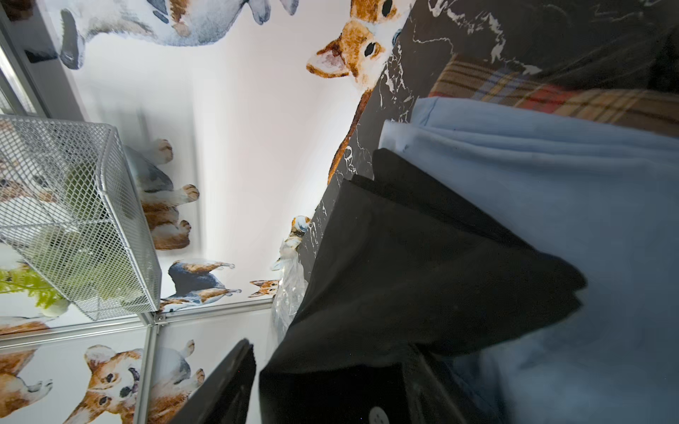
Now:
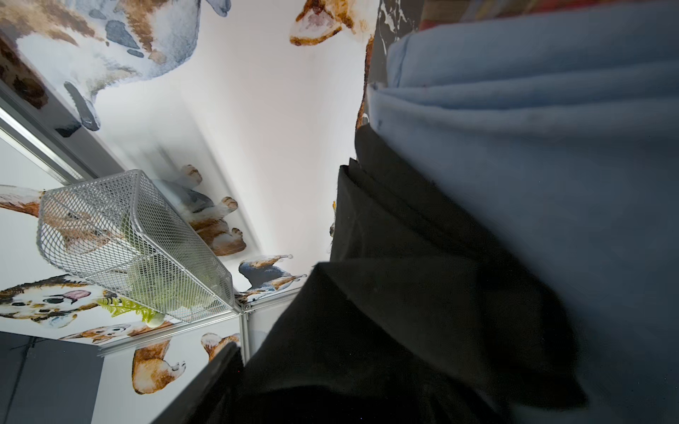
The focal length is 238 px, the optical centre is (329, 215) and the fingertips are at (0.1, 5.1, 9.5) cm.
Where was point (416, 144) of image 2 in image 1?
[438, 164]
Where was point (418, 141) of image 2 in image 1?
[442, 162]
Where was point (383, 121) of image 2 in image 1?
[410, 147]
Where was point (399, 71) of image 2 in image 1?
[427, 117]
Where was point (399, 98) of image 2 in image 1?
[433, 133]
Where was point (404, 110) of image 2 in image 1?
[439, 140]
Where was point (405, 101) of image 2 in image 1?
[440, 135]
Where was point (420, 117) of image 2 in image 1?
[452, 146]
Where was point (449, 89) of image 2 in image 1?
[473, 134]
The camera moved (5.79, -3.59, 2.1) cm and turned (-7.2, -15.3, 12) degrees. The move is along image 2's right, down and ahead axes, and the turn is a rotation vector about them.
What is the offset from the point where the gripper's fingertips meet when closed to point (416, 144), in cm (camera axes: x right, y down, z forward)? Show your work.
Match in image 1: (438, 164)
Lens distortion: small
With the camera's turn undone = (438, 164) rotated by (7.2, 15.3, -12) degrees = (515, 84)
Parallax in x = 515 − 416 = 99 px
Pixels from centre = 515 − 329 = 186 px
Depth = (focal length × move right − pixels from centre × move ahead) ÷ parallax = (238 × 5.79 − 186 × 2.1) ÷ 99 = (1378.02 − 390.6) ÷ 99 = 987.42 ÷ 99 = 10.0 cm
Right of the camera ≈ 3.6 cm
Down from the camera ≈ -2.8 cm
Offset = (right, down, depth) − fingertips = (3.6, -2.8, 10.0) − (0.1, 5.1, 9.5) = (3.5, -7.9, 0.5) cm
Between the fingers? no
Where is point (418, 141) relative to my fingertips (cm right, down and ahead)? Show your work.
Match in image 1: (442, 162)
Lens distortion: small
With the camera's turn undone = (442, 162) rotated by (7.2, 15.3, -12) degrees = (520, 80)
Parallax in x = 520 − 418 = 102 px
Pixels from centre = 520 − 329 = 191 px
Depth = (focal length × move right − pixels from centre × move ahead) ÷ parallax = (238 × 5.79 − 191 × 2.1) ÷ 102 = (1378.02 − 401.1) ÷ 102 = 976.92 ÷ 102 = 9.6 cm
Right of the camera ≈ 3.6 cm
Down from the camera ≈ -2.8 cm
Offset = (right, down, depth) − fingertips = (3.6, -2.8, 9.6) − (0.1, 5.1, 9.5) = (3.5, -7.9, 0.1) cm
Between the fingers? no
